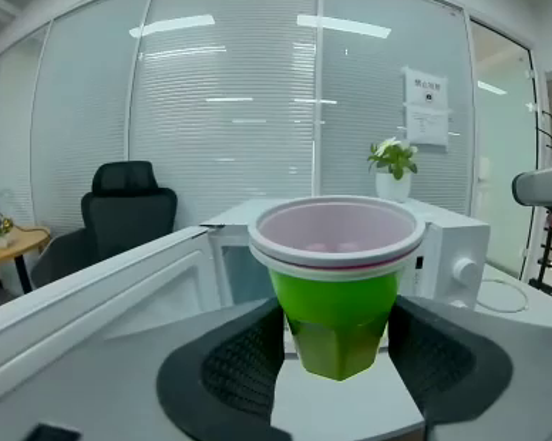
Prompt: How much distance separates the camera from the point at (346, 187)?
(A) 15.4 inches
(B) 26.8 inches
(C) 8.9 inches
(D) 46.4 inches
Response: D

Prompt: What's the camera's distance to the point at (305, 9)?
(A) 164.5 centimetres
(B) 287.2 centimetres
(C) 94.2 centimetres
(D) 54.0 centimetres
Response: C

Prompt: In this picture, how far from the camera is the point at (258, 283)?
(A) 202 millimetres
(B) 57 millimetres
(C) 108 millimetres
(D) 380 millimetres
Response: D

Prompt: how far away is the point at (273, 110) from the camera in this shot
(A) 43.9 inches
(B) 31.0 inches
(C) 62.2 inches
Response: A

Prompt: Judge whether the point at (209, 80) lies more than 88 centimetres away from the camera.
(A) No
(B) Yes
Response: B

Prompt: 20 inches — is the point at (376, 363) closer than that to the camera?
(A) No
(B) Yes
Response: B

